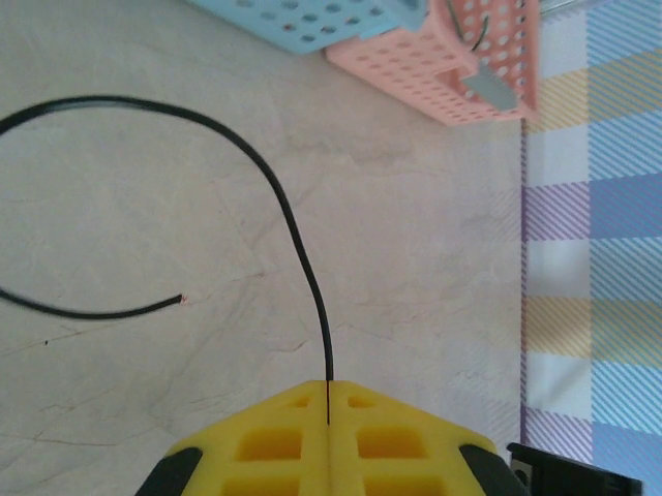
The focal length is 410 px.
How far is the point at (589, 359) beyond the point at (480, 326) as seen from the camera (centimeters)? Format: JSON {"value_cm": 11.7}
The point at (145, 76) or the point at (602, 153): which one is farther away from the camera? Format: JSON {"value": "point at (602, 153)"}
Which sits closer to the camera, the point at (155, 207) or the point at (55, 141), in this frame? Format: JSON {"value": "point at (55, 141)"}
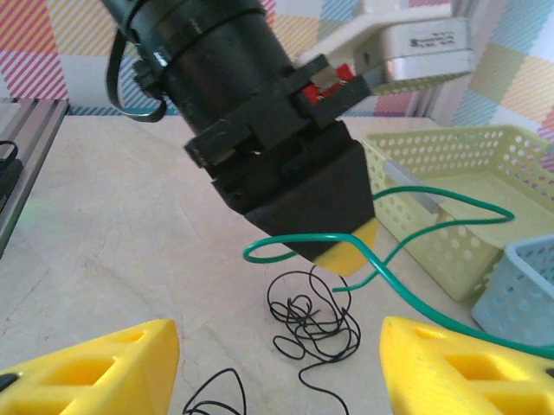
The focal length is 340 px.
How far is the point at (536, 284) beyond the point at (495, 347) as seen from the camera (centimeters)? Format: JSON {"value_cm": 16.8}
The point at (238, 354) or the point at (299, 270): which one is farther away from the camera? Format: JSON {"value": "point at (299, 270)"}
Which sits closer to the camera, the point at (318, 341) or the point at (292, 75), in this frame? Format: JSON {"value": "point at (292, 75)"}
